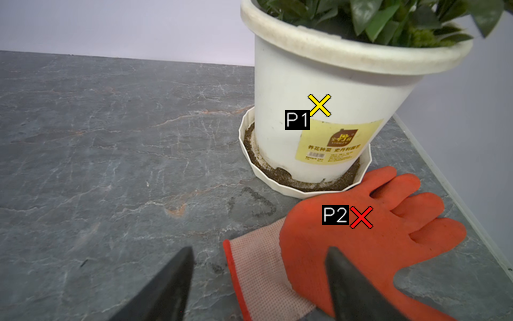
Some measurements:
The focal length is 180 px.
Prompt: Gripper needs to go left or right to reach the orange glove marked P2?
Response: right

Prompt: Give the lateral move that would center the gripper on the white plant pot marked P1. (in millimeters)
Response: right: 44 mm

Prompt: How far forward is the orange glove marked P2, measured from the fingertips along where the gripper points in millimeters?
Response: ~61 mm

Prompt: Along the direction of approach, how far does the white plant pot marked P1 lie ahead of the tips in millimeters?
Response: ~65 mm

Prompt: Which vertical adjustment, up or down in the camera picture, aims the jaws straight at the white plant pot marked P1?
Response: up

